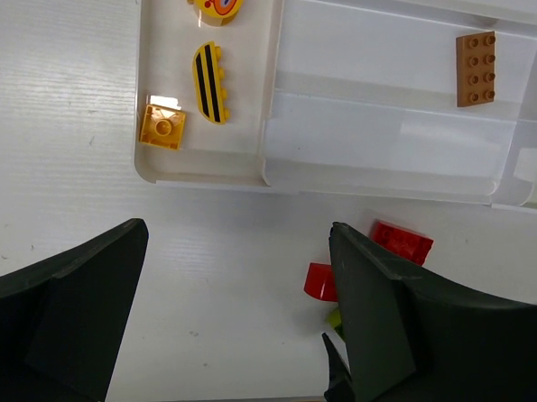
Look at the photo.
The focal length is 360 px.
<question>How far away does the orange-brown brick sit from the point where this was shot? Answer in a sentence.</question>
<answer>The depth is 32.0 cm.</answer>
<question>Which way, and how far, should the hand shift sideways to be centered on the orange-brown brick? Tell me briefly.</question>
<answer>Maybe 21.2 cm to the right.</answer>
